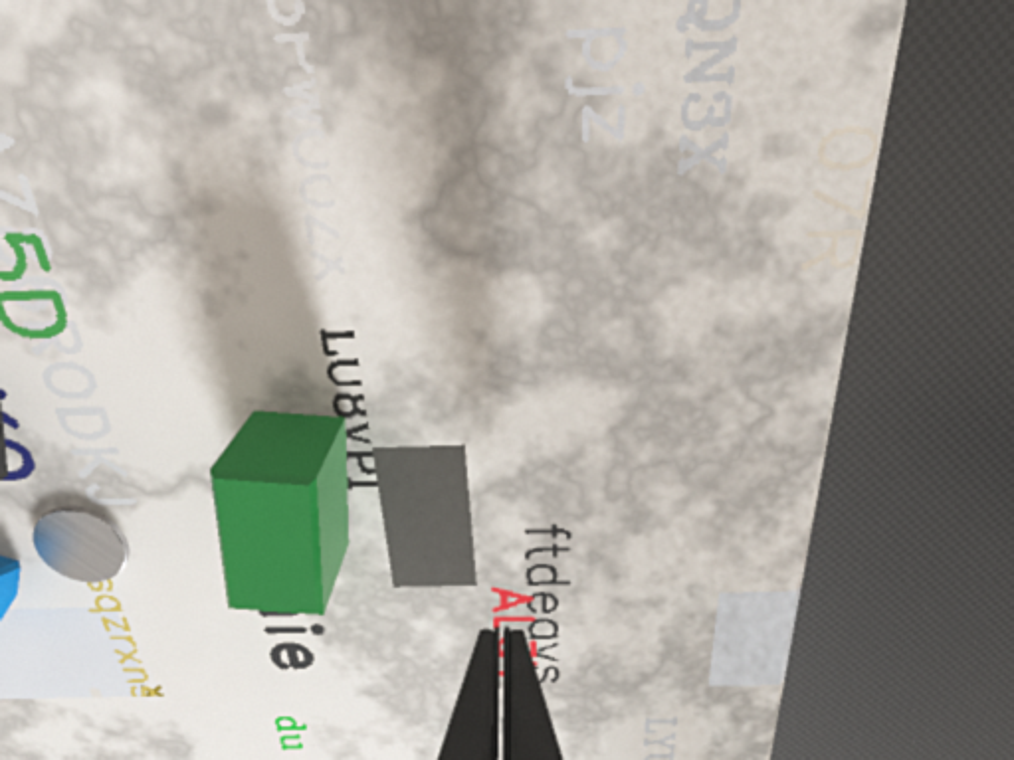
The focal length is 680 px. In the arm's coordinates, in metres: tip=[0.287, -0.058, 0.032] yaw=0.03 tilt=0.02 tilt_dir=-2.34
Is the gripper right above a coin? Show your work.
Coin: pixel (80, 543)
Going straight down, the gripper lands at: (503, 578)
Error right in the image ≈ -0.102 m
Error up in the image ≈ 0.009 m
Image right, in the arm's axes = (cos(yaw), sin(yaw)) = (cos(0.03), sin(0.03)) = (1.000, 0.030)
Image up, in the arm's axes = (-sin(yaw), cos(yaw)) = (-0.030, 1.000)
Move = error right * image right + error up * image up = -0.102 * (1.000, 0.030) + 0.009 * (-0.030, 1.000) = (-0.102, 0.006) m
New position = tip + move = (0.287, -0.058) + (-0.102, 0.006) = (0.185, -0.052) m
Distance to move = sqrt((-0.102)^2 + 0.006^2) = 0.102 m
Lined up (within 0.02 m)? 0.102 >= 0.02, so no
